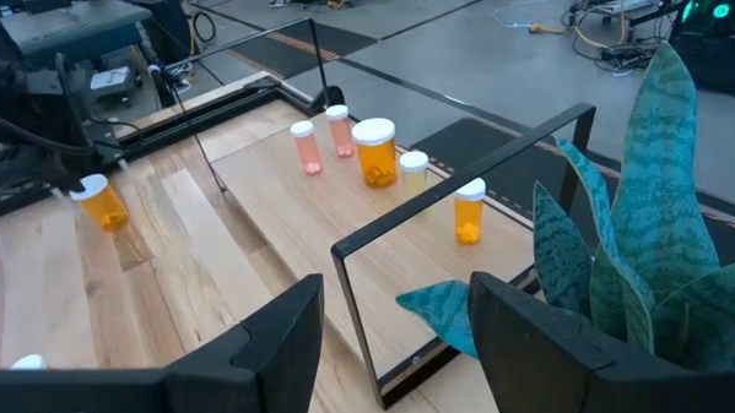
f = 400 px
After rotating the image 180 degrees, does the small orange bottle seen at (469, 204) appear to the left of the pink bottle seen at (302, 129)?
[A] no
[B] yes
[B]
Which horizontal direction in the image must a gripper holding the small orange bottle seen at (469, 204) go to deliver it to the pink bottle seen at (302, 129), left or right?
[A] right
[B] left
[B]
